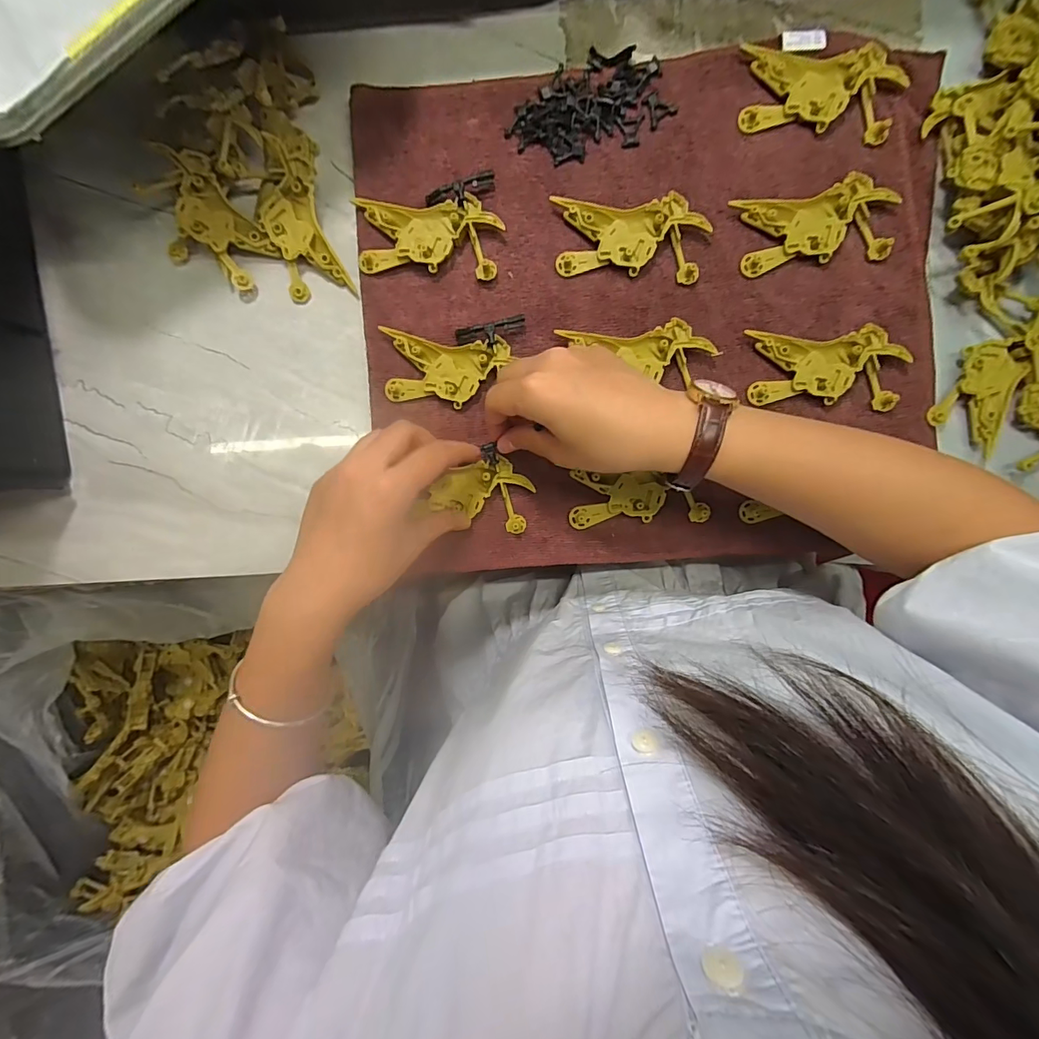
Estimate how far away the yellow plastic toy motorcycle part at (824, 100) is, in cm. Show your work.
Opposite edges: (750, 72), (909, 78)
Real span ≈ 10.6 cm
Apparent span = √((909 − 750)² + (78 − 72)²) = 159 px
Focal length ≈ 460 px
Depth = focal length × real span ÷ apparent span = 460 × 10.6 ÷ 159 = 30.7 cm
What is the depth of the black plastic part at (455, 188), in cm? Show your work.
Opposite edges: (425, 205), (494, 179)
Real span ≈ 5.1 cm
Apparent span = √((494 − 425)² + (205 − 179)²) = 74 px
Depth = focal length × real span ÷ apparent span = 460 × 5.1 ÷ 74 = 31.7 cm
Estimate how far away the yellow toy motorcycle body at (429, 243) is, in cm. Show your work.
Opposite edges: (364, 219), (506, 227)
Real span ≈ 9.8 cm
Apparent span = √((506 − 364)² + (227 − 219)²) = 142 px
Depth = focal length × real span ÷ apparent span = 460 × 9.8 ÷ 142 = 31.7 cm
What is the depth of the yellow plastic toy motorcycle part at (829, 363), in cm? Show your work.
Opposite edges: (754, 349), (913, 358)
Real span ≈ 10.9 cm
Apparent span = √((913 − 754)² + (358 − 349)²) = 159 px
Depth = focal length × real span ÷ apparent span = 460 × 10.9 ÷ 159 = 31.5 cm
